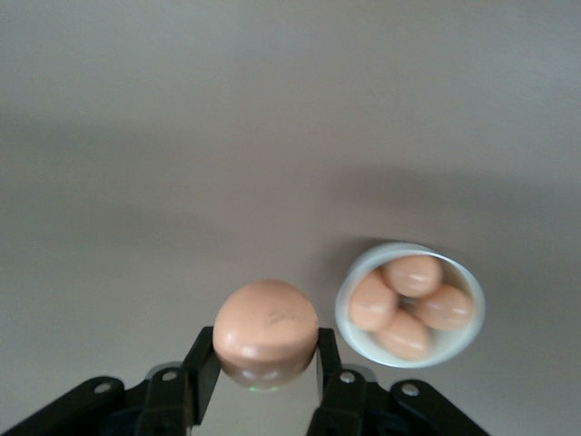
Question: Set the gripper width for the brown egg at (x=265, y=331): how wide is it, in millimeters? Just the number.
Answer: 43

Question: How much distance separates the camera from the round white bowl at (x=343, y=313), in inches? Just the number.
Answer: 13.1

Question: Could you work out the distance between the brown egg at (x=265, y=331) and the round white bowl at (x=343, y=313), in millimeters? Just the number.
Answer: 212

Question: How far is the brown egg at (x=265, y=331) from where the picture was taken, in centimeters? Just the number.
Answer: 13.4

